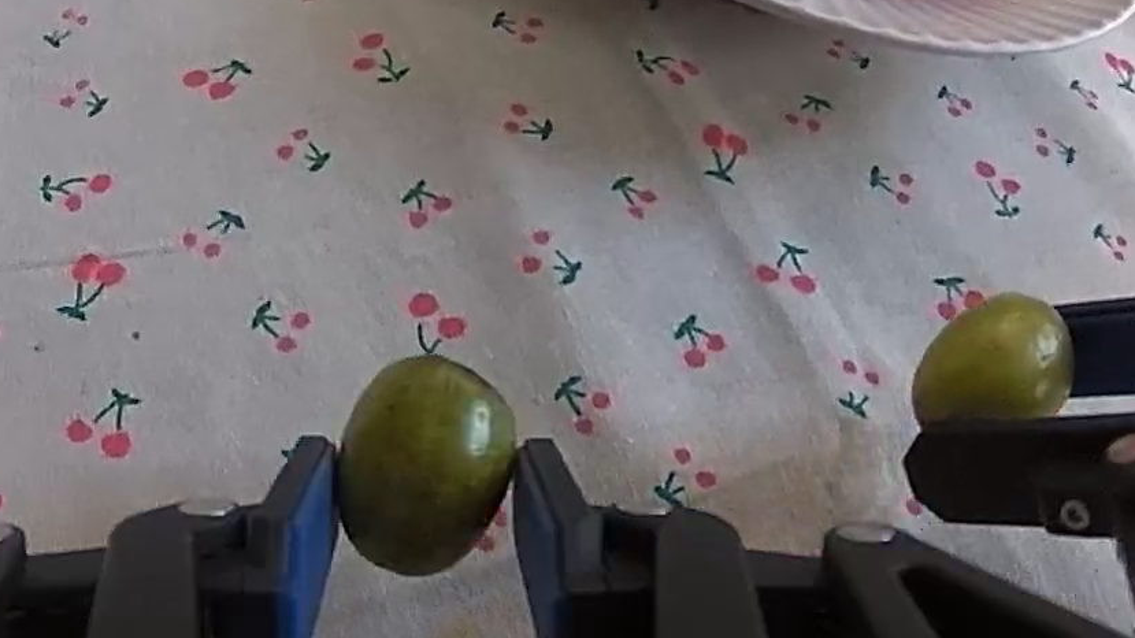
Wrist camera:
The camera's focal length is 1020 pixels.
<question>The green fruit at (429, 441) doesn't move, so does the cherry-print cloth at (33, 163) have to travel farther from the camera or closer to the camera to get to it? Format: JSON</question>
<answer>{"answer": "closer"}</answer>
<question>In the robot's view, is the green fruit at (429, 441) narrower than 2 inches? Format: JSON</question>
<answer>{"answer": true}</answer>
<question>To reach the green fruit at (429, 441), which way would the cherry-print cloth at (33, 163) need to slide across the image, right or left? Format: JSON</question>
<answer>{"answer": "right"}</answer>
<question>Which direction on screen, down or up, brings the cherry-print cloth at (33, 163) to the green fruit at (429, 441)? Format: JSON</question>
<answer>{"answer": "down"}</answer>
